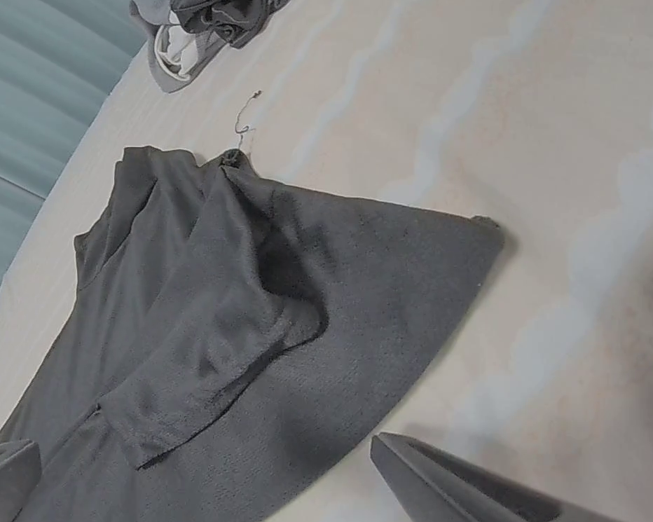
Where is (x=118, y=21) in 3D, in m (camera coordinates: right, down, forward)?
(-0.770, -1.004, 1.147)

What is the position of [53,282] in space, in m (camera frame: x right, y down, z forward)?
(-0.423, 0.034, 0.463)

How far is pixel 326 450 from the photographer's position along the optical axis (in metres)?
0.13

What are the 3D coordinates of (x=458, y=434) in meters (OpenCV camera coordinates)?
(0.042, 0.050, 0.106)

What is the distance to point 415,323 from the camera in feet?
0.41

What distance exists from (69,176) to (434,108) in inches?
39.99

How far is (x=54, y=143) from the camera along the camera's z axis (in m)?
1.25

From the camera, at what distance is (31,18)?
937 millimetres

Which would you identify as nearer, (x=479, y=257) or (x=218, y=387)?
(x=479, y=257)

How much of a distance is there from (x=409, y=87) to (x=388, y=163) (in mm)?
43

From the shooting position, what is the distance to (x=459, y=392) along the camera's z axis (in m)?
0.11

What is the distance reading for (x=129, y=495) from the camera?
0.16 meters

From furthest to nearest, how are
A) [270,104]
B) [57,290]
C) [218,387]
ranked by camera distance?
[57,290], [270,104], [218,387]

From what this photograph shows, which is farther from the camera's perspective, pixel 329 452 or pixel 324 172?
pixel 324 172

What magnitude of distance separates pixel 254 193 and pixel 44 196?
1.74m

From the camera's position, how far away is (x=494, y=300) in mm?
115

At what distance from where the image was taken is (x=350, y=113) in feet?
0.63

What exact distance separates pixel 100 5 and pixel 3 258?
135.4cm

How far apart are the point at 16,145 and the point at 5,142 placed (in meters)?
0.05

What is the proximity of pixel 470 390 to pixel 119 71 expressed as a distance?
5.510ft

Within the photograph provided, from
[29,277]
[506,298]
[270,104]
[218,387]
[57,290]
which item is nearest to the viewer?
[506,298]

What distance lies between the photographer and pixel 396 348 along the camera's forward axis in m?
0.13

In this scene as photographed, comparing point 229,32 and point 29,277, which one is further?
point 29,277
